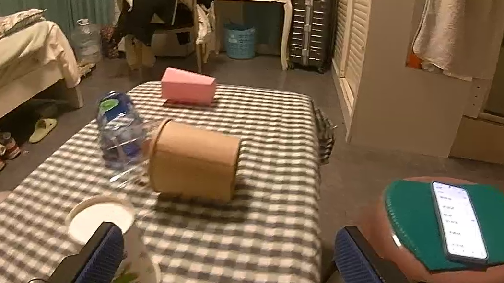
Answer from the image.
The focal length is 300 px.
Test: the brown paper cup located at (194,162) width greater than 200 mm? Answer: No.
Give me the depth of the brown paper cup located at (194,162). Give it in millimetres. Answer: 289
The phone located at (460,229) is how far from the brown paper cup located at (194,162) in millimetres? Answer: 372
